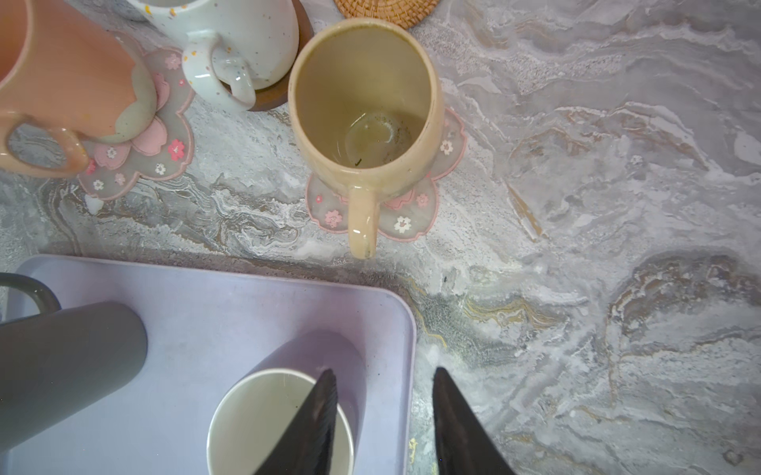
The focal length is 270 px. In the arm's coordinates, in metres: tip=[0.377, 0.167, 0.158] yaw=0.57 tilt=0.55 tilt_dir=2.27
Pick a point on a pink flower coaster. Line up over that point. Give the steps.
Pink flower coaster: at (408, 213)
Going straight down, the gripper lands at: (392, 305)
Gap right in the image ≈ 0.014 m
Gap up in the image ≈ 0.075 m
Image right, in the arm's axes = (cos(yaw), sin(yaw)) = (cos(0.57), sin(0.57)) = (0.842, 0.540)
Image up, in the arm's axes = (-sin(yaw), cos(yaw)) = (-0.540, 0.842)
Move = gap right × image right + gap up × image up = 0.014 × (0.842, 0.540) + 0.075 × (-0.540, 0.842) = (-0.029, 0.071) m
Target = tip + move = (0.377, 0.167) + (-0.029, 0.071) = (0.348, 0.238) m
Length of the move = √((-0.029)² + 0.071²) = 0.077 m
Lined up before moving (within 0.02 m)? 0.077 ≥ 0.02, so no
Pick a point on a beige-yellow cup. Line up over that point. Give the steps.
Beige-yellow cup: at (366, 101)
Going straight down, the gripper lands at: (392, 305)
Gap right in the image ≈ -0.019 m
Gap up in the image ≈ 0.157 m
Image right, in the arm's axes = (cos(yaw), sin(yaw)) = (cos(0.57), sin(0.57)) = (0.842, 0.540)
Image up, in the arm's axes = (-sin(yaw), cos(yaw)) = (-0.540, 0.842)
Move = gap right × image right + gap up × image up = -0.019 × (0.842, 0.540) + 0.157 × (-0.540, 0.842) = (-0.101, 0.122) m
Target = tip + move = (0.377, 0.167) + (-0.101, 0.122) = (0.276, 0.289) m
Length of the move = √((-0.101)² + 0.122²) = 0.158 m
Lined up before moving (within 0.02 m)? 0.158 ≥ 0.02, so no
